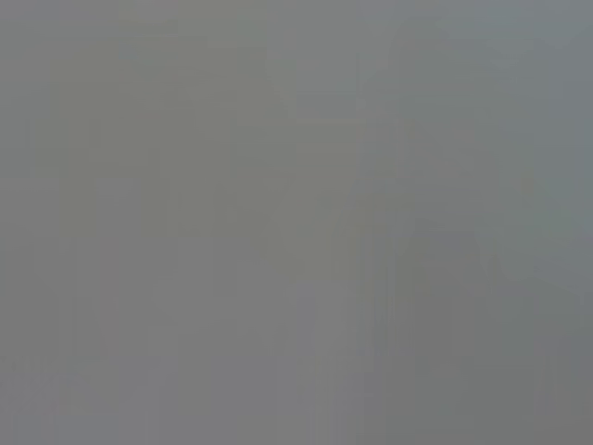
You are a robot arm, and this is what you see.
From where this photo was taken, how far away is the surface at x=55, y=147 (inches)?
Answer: 11 in
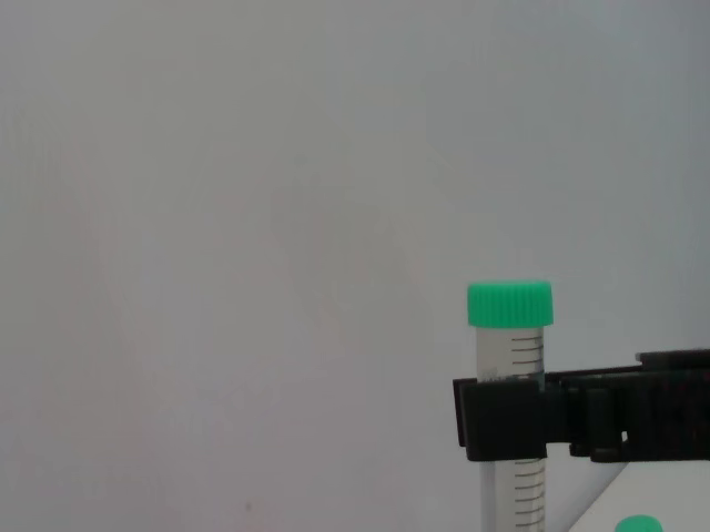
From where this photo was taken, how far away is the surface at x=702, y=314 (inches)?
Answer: 27 in
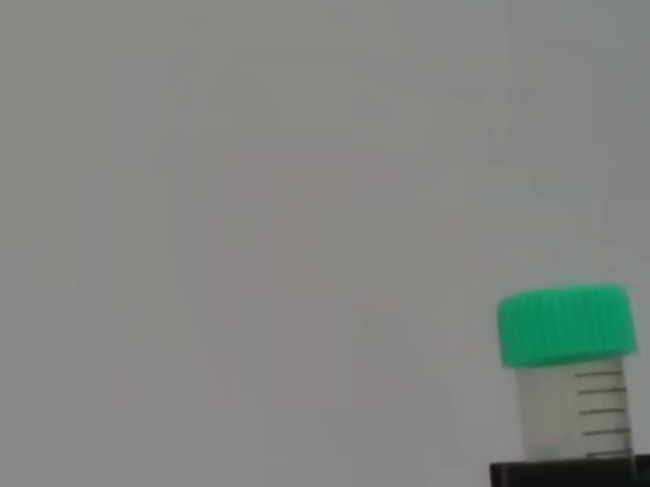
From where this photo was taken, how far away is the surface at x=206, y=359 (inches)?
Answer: 17 in
